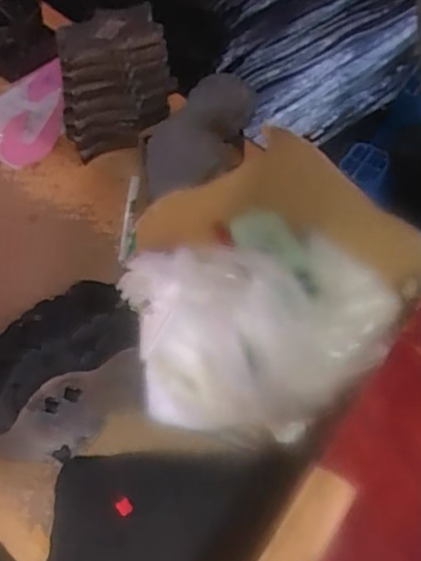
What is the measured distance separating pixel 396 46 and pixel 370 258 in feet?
3.288

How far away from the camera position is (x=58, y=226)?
2.485ft

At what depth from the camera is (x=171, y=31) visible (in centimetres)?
102.7

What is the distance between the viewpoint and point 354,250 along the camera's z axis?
74.8 centimetres

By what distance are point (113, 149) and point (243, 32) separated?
0.336 metres

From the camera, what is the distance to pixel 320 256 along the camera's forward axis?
30.34 inches

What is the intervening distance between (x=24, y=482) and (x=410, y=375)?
38.5 cm

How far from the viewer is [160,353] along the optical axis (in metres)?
0.567

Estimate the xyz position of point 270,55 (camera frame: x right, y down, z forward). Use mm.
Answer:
(118, -443, 1117)

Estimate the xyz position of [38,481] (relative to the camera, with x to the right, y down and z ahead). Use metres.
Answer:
(-0.172, 0.200, 0.564)

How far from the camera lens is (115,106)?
2.661ft

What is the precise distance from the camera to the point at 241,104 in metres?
0.811

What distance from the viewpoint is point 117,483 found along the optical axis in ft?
1.818

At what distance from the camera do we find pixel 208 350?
1.813 feet

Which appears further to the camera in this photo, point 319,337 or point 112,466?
point 319,337

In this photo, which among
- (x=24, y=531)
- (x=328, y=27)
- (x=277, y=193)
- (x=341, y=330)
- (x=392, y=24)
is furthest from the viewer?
(x=392, y=24)

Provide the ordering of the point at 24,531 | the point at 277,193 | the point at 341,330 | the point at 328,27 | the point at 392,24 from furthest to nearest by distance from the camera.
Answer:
the point at 392,24 > the point at 328,27 > the point at 277,193 > the point at 341,330 > the point at 24,531

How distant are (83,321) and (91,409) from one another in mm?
100

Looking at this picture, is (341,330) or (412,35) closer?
(341,330)

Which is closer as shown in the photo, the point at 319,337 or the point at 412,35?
the point at 319,337

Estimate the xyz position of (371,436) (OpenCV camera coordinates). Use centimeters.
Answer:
(13.6, 13.1, 47.5)

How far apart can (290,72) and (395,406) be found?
0.927 meters

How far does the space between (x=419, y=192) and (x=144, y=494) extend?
37.07 inches
